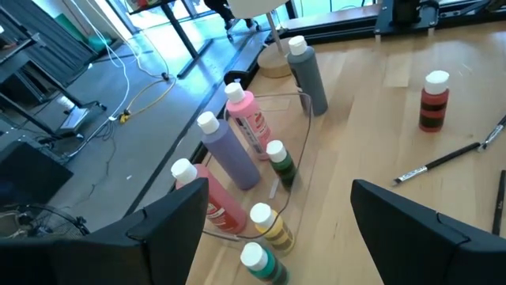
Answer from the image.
Query: If the image were mirrored left to right before planning, on which side, right or left, would the thin dark-handled paintbrush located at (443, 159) appear?
Result: left
Query: Is this statement false or true: the pink paint bottle located at (243, 108) is not to the right of the thin dark-handled paintbrush?
Result: true
